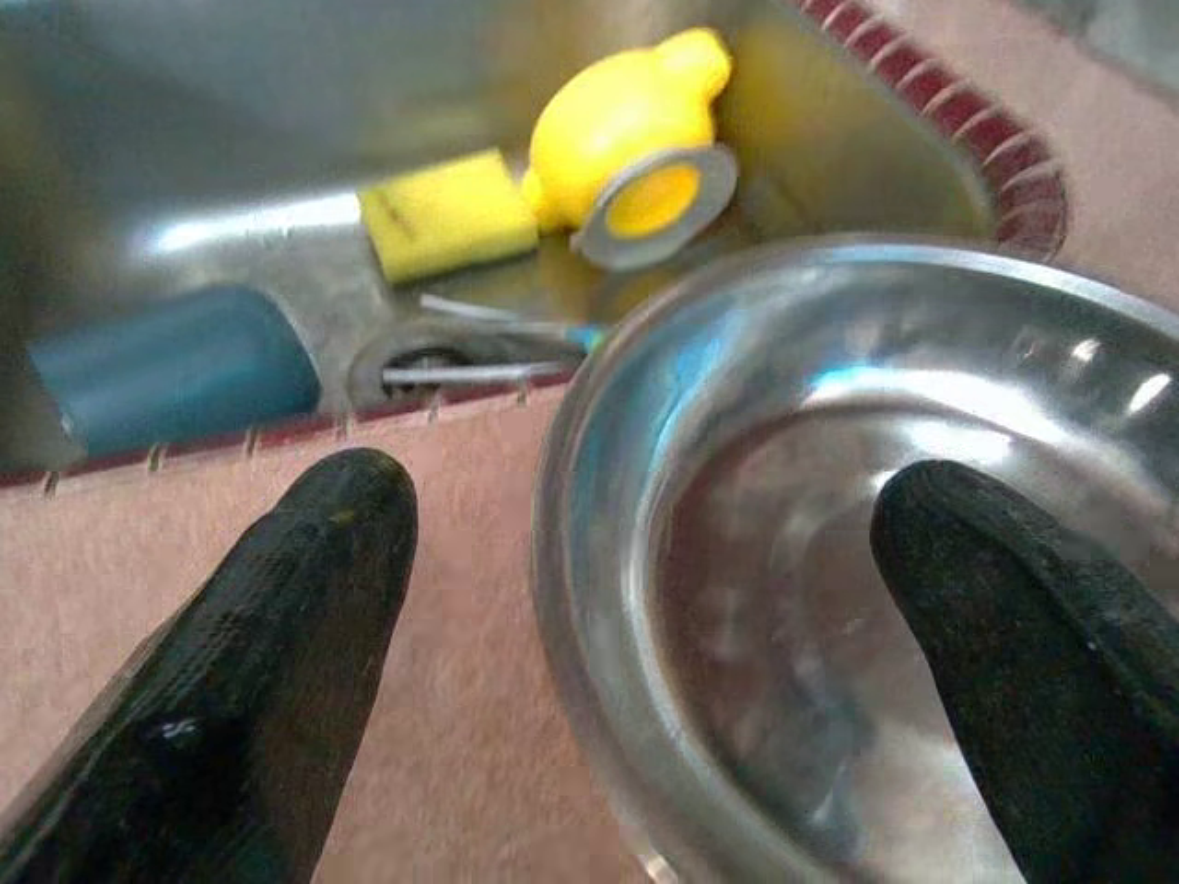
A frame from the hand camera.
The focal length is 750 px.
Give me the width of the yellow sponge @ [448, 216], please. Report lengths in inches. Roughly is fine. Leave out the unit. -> 3
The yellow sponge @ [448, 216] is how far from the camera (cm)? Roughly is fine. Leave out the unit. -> 41
